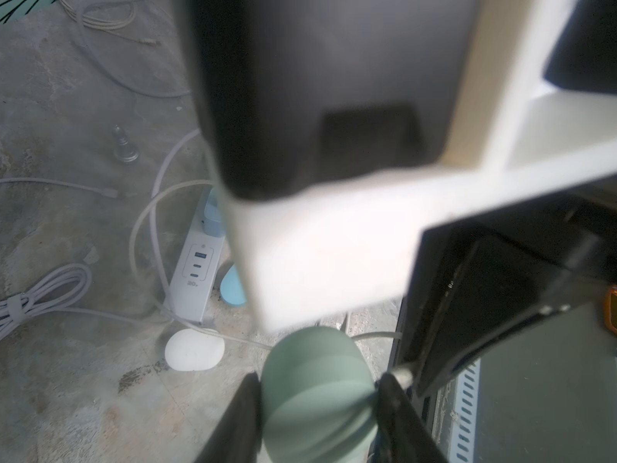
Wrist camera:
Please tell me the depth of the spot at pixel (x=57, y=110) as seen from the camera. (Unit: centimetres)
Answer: Roughly 36.8 centimetres.
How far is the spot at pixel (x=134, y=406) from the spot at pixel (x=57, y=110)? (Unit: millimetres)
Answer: approx 376 millimetres
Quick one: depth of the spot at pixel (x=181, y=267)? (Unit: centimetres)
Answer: About 30.5 centimetres.
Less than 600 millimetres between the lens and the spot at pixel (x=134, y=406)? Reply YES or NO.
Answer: YES.
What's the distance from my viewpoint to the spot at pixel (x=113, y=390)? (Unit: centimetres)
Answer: I'd say 26.9 centimetres.
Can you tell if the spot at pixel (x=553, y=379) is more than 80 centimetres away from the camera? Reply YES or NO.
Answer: NO.
